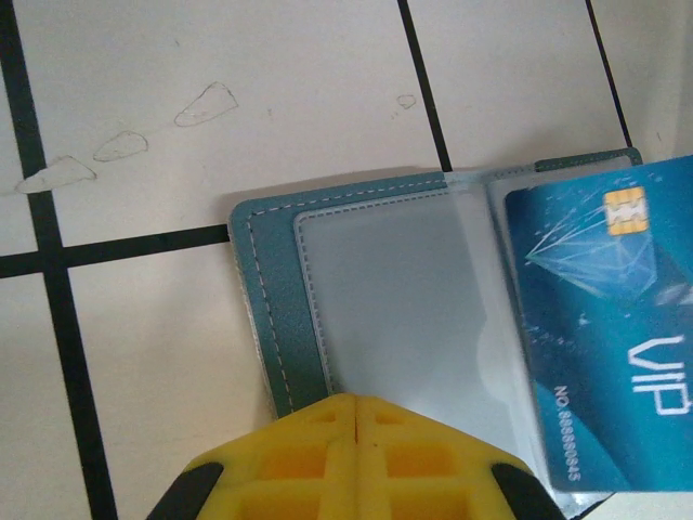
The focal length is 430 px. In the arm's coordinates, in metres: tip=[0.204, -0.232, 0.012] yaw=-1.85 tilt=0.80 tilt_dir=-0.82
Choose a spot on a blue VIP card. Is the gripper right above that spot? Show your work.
Blue VIP card: at (602, 243)
Spot straight below the gripper: (339, 415)
Error right in the image ~ 0.058 m
Error up in the image ~ 0.041 m
Image right, in the arm's axes = (cos(yaw), sin(yaw)) = (cos(-1.85), sin(-1.85)) = (-0.276, -0.961)
Image up, in the arm's axes = (-sin(yaw), cos(yaw)) = (0.961, -0.276)
Move = error right * image right + error up * image up = 0.058 * (-0.276, -0.961) + 0.041 * (0.961, -0.276) = (0.023, -0.067) m
Target = tip + move = (0.204, -0.232) + (0.023, -0.067) = (0.227, -0.299) m
Length of the move = sqrt(0.023**2 + (-0.067)**2) = 0.071 m
Lined up (within 0.02 m)? 0.071 >= 0.02, so no
